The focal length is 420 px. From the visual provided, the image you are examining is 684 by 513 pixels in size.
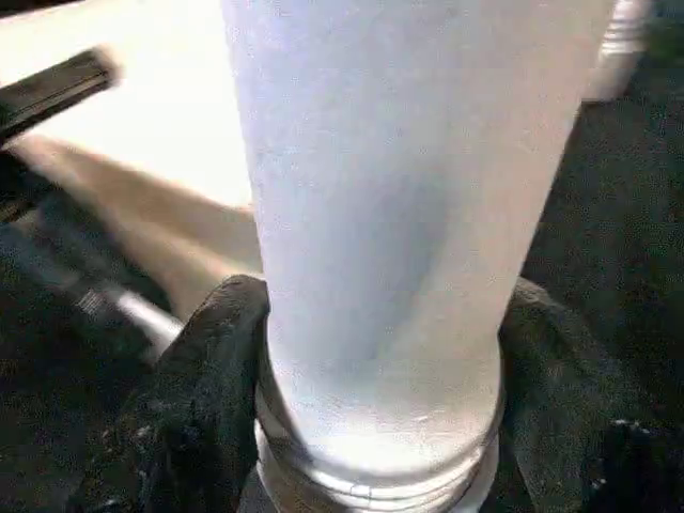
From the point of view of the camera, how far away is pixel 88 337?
17.3 cm

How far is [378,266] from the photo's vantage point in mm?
54

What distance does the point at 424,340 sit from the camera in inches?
2.44

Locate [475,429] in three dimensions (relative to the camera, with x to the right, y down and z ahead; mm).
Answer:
(24, 31, 77)

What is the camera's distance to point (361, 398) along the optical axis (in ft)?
0.227

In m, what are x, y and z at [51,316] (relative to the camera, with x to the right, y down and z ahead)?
(-0.126, 0.025, 0.179)

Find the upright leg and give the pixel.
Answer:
(394,213)

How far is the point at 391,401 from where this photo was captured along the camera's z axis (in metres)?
0.069

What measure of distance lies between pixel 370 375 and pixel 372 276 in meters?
0.020

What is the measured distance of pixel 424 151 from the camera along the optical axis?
0.145 ft

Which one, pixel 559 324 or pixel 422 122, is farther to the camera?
pixel 559 324

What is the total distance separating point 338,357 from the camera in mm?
65

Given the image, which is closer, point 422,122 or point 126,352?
point 422,122

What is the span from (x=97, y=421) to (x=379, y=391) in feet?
0.423

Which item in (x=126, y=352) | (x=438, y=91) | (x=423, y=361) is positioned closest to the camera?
(x=438, y=91)

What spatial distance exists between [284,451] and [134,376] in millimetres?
105

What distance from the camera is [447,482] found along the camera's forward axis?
77 mm
